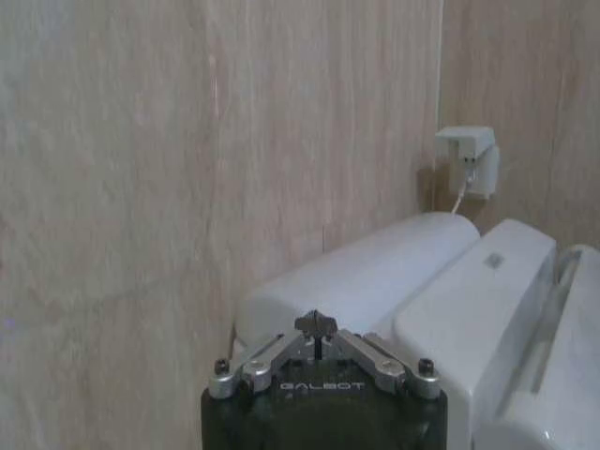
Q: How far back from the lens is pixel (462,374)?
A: Roughly 0.210m
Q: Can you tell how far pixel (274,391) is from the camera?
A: Roughly 0.121m
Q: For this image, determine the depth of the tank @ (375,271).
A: Roughly 0.349m
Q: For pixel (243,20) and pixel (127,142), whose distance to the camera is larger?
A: Pixel (243,20)
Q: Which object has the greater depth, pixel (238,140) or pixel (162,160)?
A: Pixel (238,140)
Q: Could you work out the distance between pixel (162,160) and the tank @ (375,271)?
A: Roughly 0.248m
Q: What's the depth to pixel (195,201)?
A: Roughly 0.342m
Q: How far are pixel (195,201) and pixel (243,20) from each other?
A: Roughly 0.176m
